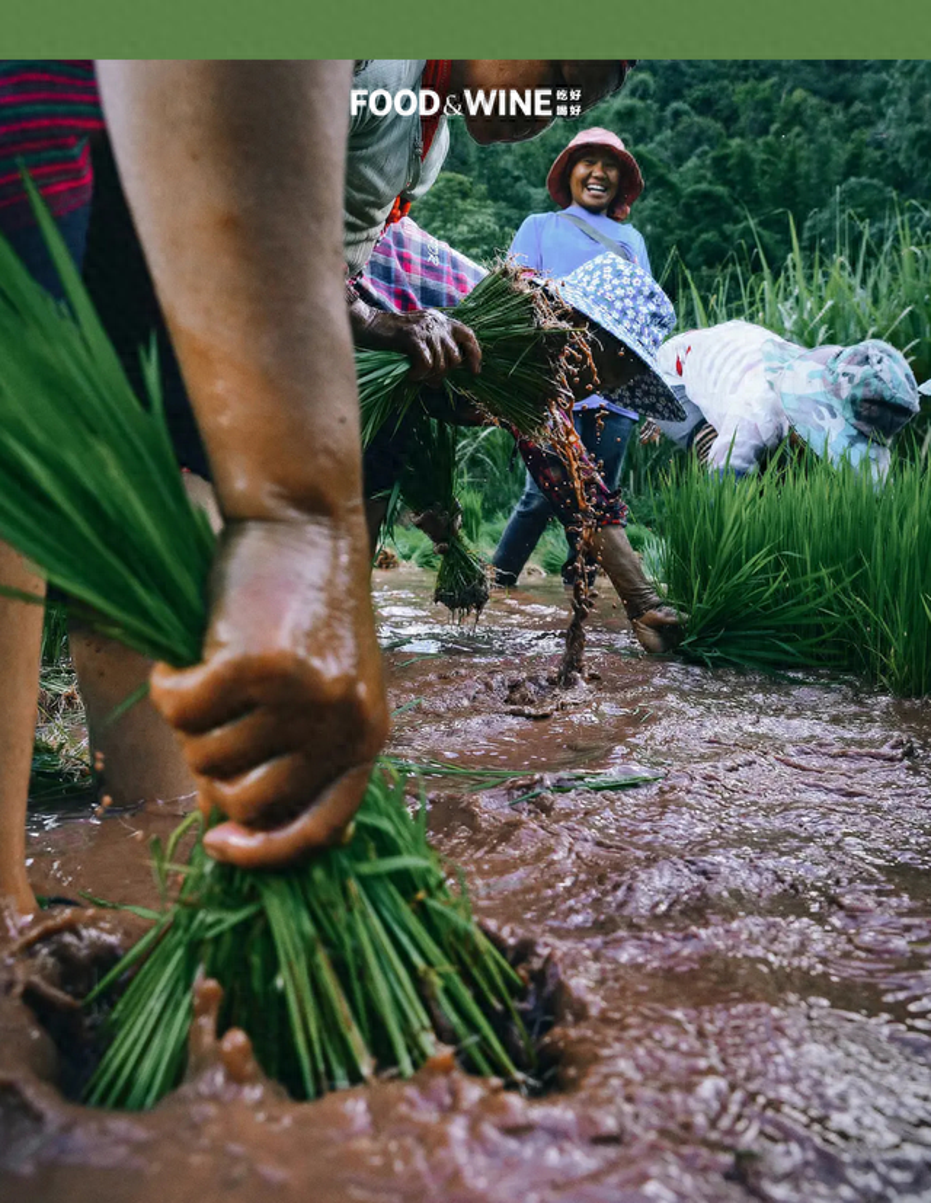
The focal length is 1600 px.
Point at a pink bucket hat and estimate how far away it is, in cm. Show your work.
Position in the image: (602, 143)
Endpoints: (556, 160), (642, 182)
Size in the image = sqrt((642 - 556)^2 + (182 - 160)^2) = 89 px
Physical size ≈ 27.7 cm
Depth = focal length * physical size / size in the image = 1600 * 27.7 / 89 = 498.0 cm
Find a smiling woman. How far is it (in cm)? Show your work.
Position in the image: (560, 252)
Endpoints: (512, 584), (604, 64)
Size in the image = sqrt((604 - 512)^2 + (584 - 64)^2) = 528 px
Physical size ≈ 158.5 cm
Depth = focal length * physical size / size in the image = 1600 * 158.5 / 528 = 480.3 cm
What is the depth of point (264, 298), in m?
1.889
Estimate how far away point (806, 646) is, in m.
3.572
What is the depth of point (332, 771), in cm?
188.8
